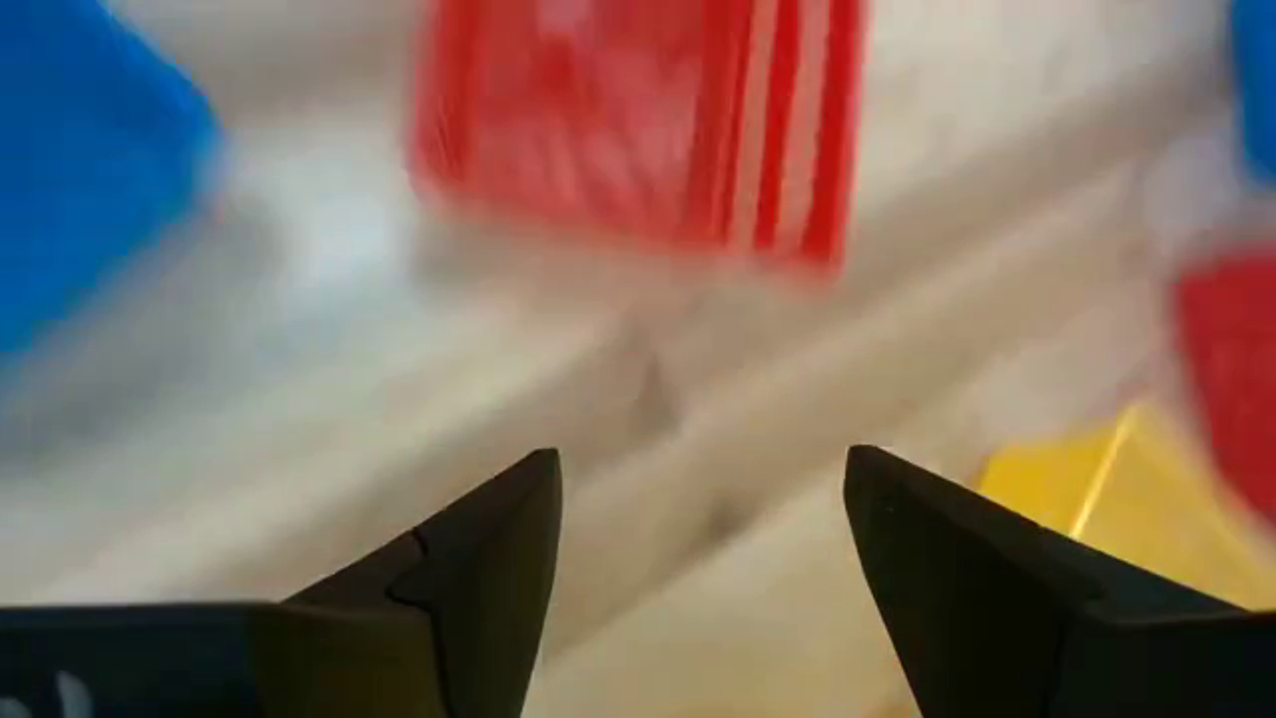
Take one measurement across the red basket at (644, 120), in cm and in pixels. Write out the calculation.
Real span ~ 16.7 cm
Opposite edges: (418, 95), (853, 135)
Span in the image = sqrt((853 - 418)**2 + (135 - 95)**2) = 437 px
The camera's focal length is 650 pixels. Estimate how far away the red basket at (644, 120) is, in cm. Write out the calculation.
Depth = focal length * real span / span in the image = 650 * 16.7 / 437 = 24.8 cm
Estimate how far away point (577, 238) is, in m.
0.220
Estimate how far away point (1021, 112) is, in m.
0.300
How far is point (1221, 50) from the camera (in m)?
0.357
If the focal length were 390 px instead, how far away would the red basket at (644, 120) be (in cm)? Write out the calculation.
Depth = focal length * real span / span in the image = 390 * 16.7 / 437 = 14.9 cm
